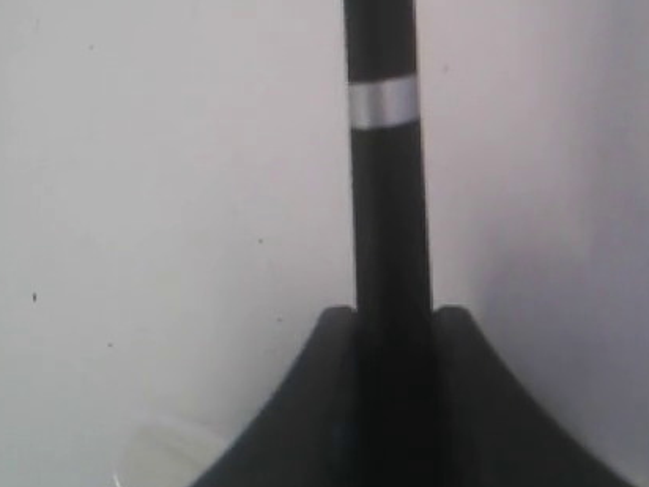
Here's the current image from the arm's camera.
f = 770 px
In this image, the depth of the spot at (451, 270) is roughly 0.136 meters.
The spot at (504, 273) has a depth from the camera of 0.126 meters.
The spot at (240, 308) lies at roughly 0.184 meters from the camera.
The straight-line distance between the spot at (249, 320) and the spot at (191, 223) is 0.034 meters.
Comparing how far the spot at (400, 309) and the spot at (191, 223) are from the camera, the farther is the spot at (191, 223).
The spot at (249, 320) lies at roughly 0.181 meters from the camera.
The spot at (82, 107) appears at a camera distance of 0.250 meters.
distance from the spot at (82, 107) to the spot at (400, 309) is roughly 0.183 meters
